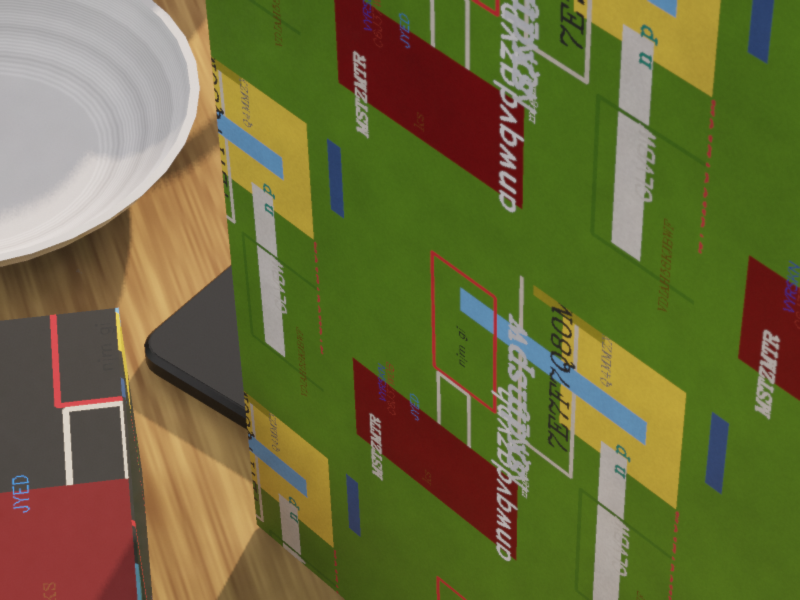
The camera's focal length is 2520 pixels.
Question: What's the camera's distance to pixel (18, 313)?
[A] 790 millimeters [B] 87 millimeters [C] 379 millimeters [D] 182 millimeters
Answer: A

Question: What is the direct line distance between pixel (689, 468) and pixel (443, 43)?
[A] 63 millimeters [B] 104 millimeters [C] 173 millimeters
Answer: B

Question: Does pixel (190, 84) or pixel (14, 577) sit farther from the camera?
[A] pixel (190, 84) [B] pixel (14, 577)
Answer: A

Question: how far is pixel (18, 313) from pixel (190, 84) in real life
[A] 202 millimeters [B] 96 millimeters
Answer: B

Question: Based on this photo, what's the distance between pixel (548, 561) and pixel (14, 577)?
[A] 220 millimeters [B] 133 millimeters
Answer: B

Question: Along the viewing direction, how far away is pixel (443, 43)?
[A] 523 millimeters [B] 960 millimeters [C] 3237 millimeters [D] 1763 millimeters
Answer: A

